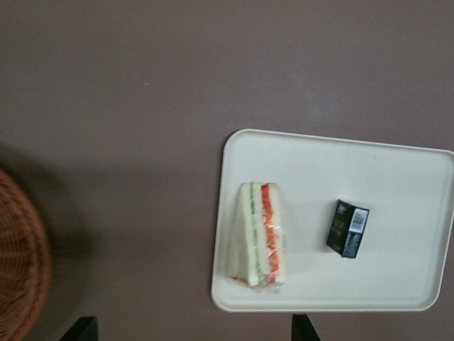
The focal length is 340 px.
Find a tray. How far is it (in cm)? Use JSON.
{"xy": [398, 171], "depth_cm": 51.9}
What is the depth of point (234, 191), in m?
0.478
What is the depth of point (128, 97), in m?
0.437
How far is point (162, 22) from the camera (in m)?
0.431
